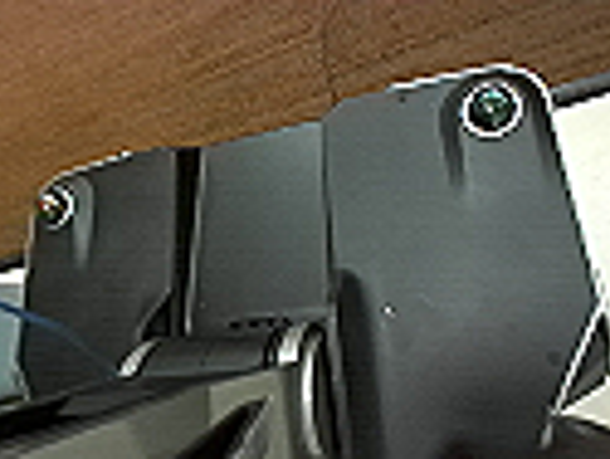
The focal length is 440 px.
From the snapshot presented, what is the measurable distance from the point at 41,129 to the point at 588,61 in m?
1.050

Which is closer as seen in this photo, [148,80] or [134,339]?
[134,339]

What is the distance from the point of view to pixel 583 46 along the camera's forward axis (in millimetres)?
619

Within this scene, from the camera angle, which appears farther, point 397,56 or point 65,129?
point 65,129

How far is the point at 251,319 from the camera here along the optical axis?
0.485 m

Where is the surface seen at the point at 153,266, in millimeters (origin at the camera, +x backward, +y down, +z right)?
(-529, 43, -174)

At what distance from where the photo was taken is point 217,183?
55.8 centimetres

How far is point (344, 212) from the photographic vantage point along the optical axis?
44.7 centimetres

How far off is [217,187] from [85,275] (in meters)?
0.194

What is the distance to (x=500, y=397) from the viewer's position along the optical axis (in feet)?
1.196

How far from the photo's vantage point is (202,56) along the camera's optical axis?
868 mm

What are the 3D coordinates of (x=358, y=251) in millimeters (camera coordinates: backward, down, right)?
(-430, 22, 53)

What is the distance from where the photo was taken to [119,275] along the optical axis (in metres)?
0.545

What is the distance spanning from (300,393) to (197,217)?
298 mm

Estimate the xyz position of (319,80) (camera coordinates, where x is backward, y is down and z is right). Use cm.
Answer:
(-77.2, -26.1, 2.7)

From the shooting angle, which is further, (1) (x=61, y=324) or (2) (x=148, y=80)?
(2) (x=148, y=80)

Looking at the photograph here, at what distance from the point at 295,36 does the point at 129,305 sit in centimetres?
54.7

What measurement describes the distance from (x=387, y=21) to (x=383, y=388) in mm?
608

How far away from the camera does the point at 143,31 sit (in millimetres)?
929

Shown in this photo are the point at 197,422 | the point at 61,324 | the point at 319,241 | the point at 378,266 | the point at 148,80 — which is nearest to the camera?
the point at 197,422

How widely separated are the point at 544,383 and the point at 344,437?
17.9cm

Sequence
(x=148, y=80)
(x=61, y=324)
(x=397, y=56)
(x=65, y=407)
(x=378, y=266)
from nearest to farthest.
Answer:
1. (x=65, y=407)
2. (x=378, y=266)
3. (x=61, y=324)
4. (x=397, y=56)
5. (x=148, y=80)

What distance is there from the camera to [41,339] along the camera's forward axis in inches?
22.43
